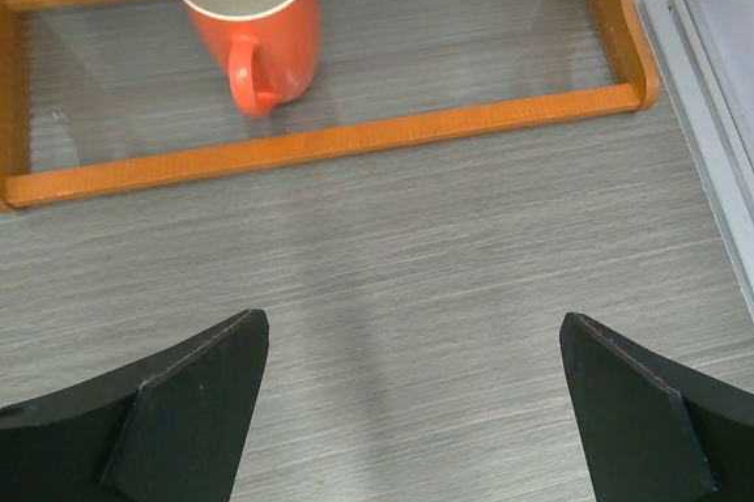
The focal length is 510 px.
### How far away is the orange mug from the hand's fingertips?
0.22 m

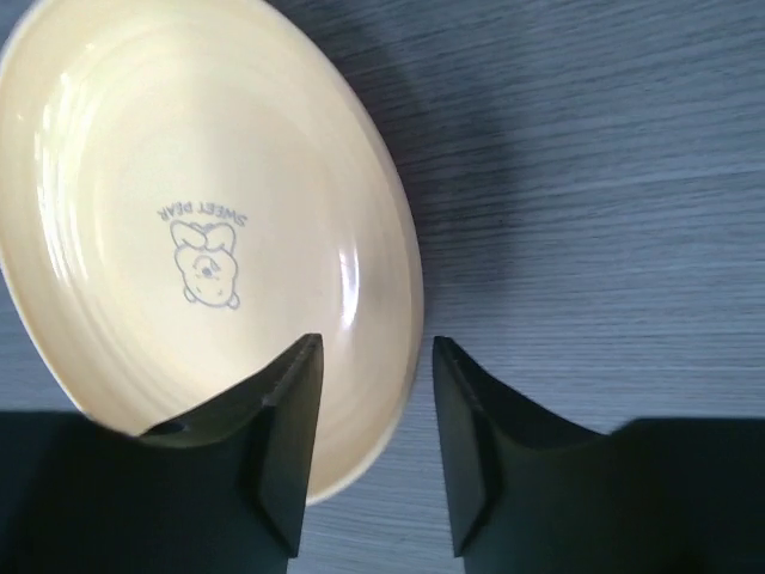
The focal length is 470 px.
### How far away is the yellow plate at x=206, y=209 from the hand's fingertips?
0.08 m

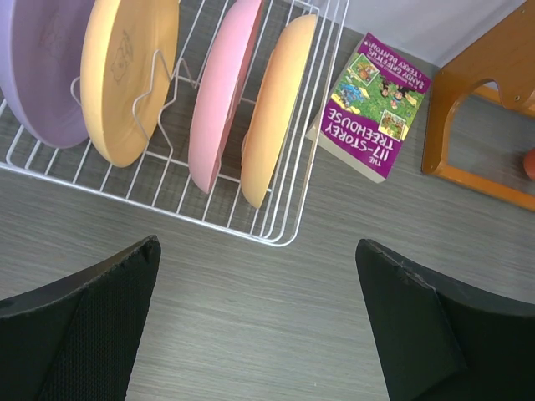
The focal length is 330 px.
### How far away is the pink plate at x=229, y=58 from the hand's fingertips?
0.16 m

